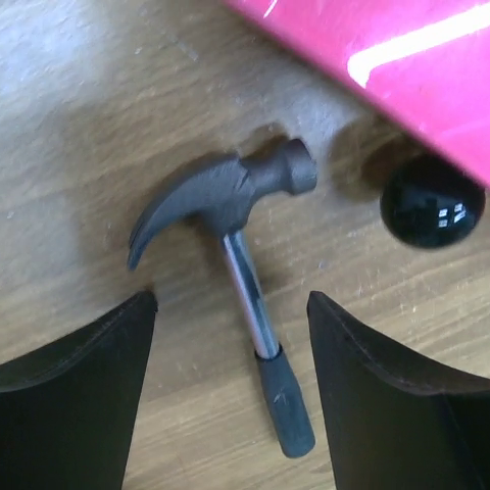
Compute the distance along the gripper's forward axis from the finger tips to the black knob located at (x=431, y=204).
About 6mm

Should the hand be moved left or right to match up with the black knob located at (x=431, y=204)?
Right

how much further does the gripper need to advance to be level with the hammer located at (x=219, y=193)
About 9mm

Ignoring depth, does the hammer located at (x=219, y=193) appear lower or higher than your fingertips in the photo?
Higher

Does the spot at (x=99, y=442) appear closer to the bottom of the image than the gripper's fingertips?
Yep

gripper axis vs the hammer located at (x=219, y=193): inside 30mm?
Nope

